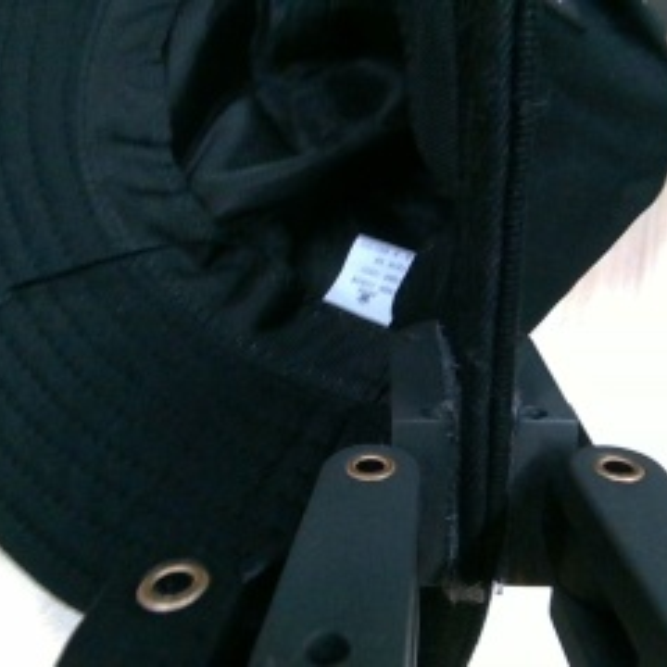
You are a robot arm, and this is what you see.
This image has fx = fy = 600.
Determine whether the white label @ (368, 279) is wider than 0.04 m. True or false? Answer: false
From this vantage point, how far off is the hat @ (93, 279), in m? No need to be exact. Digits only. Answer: 0.18
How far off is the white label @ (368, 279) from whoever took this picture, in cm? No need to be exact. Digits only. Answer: 19
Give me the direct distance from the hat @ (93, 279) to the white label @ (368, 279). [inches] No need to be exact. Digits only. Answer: 3
